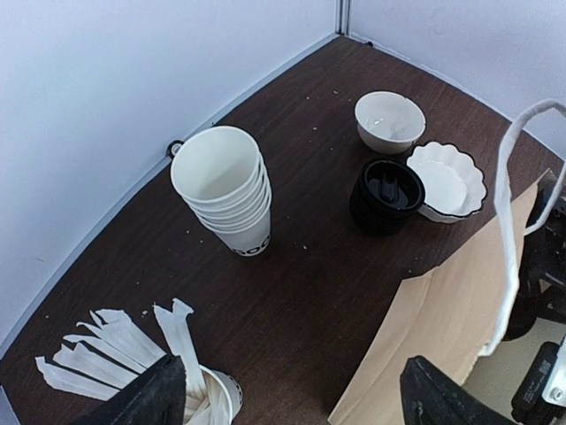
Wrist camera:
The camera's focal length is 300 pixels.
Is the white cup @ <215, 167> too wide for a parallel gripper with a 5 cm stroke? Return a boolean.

true

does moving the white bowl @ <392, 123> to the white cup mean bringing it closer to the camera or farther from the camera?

closer

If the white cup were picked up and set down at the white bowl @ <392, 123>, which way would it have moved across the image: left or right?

right

